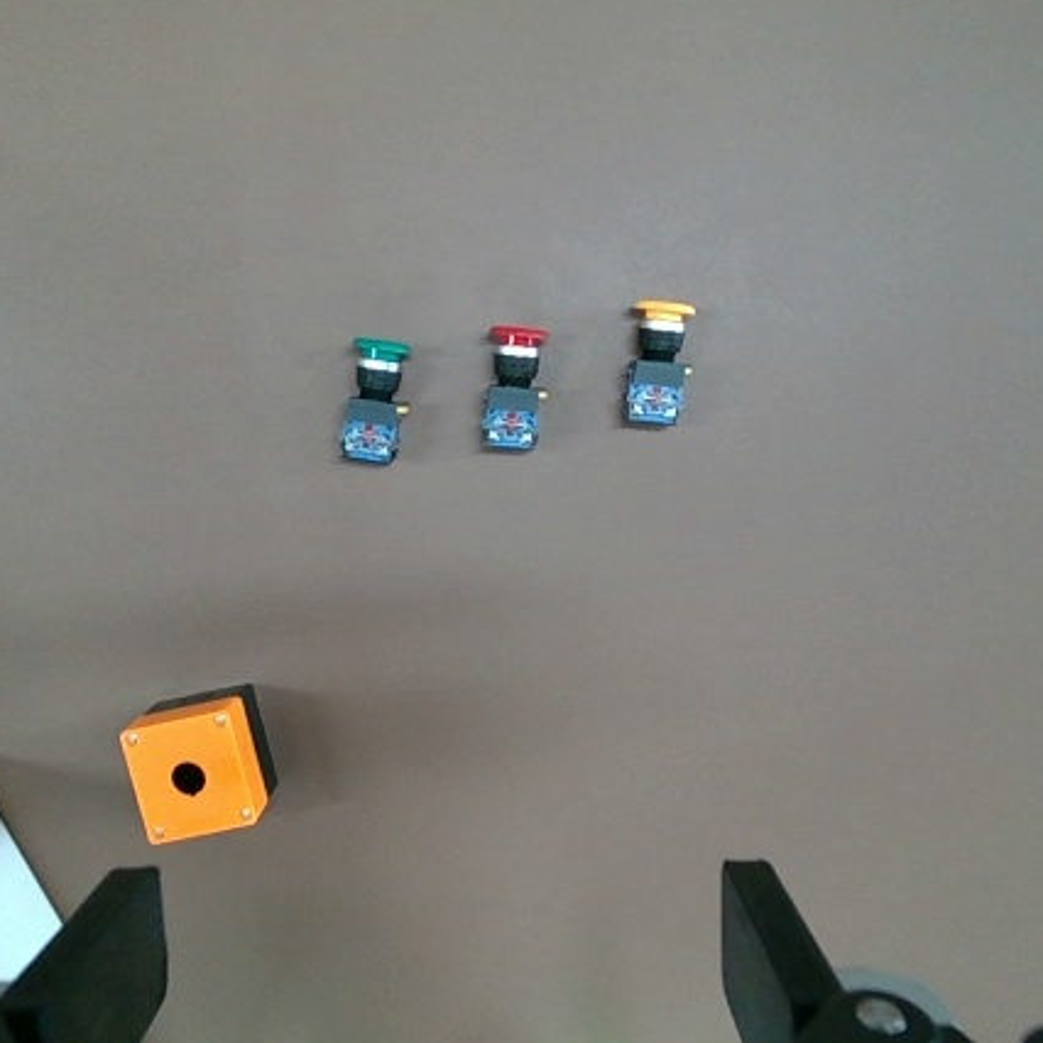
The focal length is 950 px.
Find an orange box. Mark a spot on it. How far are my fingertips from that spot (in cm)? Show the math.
Where the fingertips would meet: pixel (442, 880), depth ≈ 16.4 cm
Orange box: pixel (197, 752), depth ≈ 59.9 cm
Ahead = object depth - fingertip depth = 59.9 - 16.4 = 43.5 cm
Right of the fingertips ≈ -18.4 cm
Down from the fingertips ≈ 7.8 cm
Distance = sqrt(ahead^2 + right^2 + down^2) = sqrt(43.5^2 + (-18.4)^2 + 7.8^2) = 47.9 cm
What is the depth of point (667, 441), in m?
0.64
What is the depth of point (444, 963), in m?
0.69
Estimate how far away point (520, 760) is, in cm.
66.7
